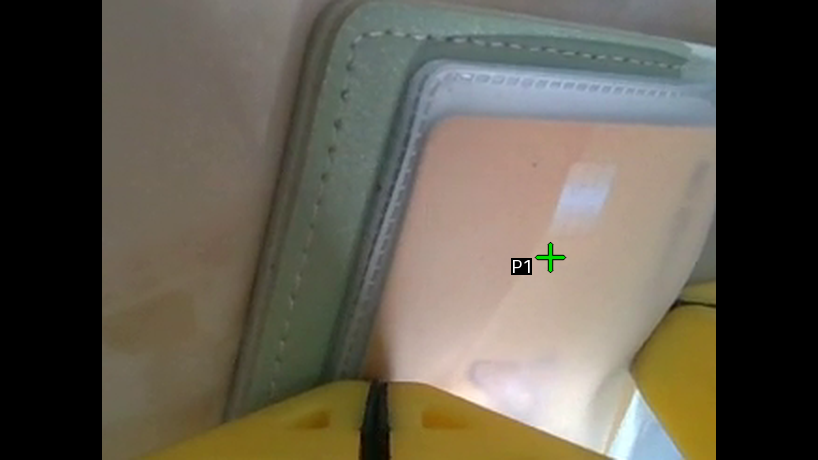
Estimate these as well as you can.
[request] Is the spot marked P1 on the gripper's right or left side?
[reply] right
